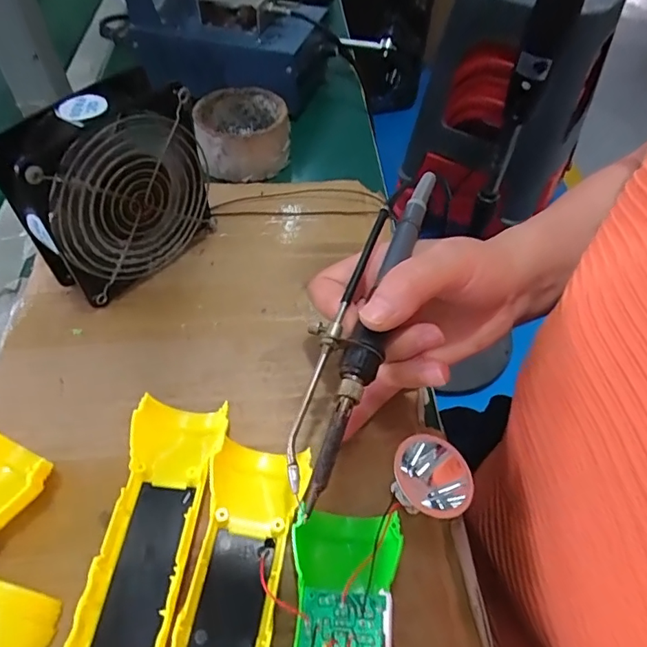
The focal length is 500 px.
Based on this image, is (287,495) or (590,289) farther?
(287,495)

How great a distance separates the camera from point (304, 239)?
412 mm

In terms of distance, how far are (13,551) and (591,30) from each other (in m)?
1.22

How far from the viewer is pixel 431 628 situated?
0.24 meters

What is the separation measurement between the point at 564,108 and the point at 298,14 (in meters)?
0.81

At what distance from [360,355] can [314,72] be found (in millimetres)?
397

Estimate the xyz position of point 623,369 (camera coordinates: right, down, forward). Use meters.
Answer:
(0.134, 0.021, 0.223)

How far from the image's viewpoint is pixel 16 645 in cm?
22.2

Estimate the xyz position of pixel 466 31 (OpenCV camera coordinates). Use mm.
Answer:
(298, -609, 1041)

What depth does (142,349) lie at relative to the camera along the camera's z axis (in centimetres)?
33.4

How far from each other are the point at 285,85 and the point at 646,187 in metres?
0.34

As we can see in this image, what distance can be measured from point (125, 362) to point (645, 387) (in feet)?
0.96

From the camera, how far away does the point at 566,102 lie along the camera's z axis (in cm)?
107.6

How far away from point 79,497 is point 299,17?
49.0 centimetres

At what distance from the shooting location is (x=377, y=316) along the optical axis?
245 mm

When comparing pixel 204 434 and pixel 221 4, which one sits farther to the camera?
pixel 221 4

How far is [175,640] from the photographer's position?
0.720ft

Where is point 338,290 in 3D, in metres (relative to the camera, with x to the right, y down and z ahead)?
(0.008, -0.019, 0.283)

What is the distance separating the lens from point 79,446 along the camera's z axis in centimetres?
29.6

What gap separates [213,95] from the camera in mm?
459

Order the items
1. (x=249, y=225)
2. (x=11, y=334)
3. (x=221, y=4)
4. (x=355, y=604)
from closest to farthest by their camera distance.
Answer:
(x=355, y=604), (x=11, y=334), (x=249, y=225), (x=221, y=4)

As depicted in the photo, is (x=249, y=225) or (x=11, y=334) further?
(x=249, y=225)

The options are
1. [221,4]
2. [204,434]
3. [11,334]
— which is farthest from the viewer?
[221,4]
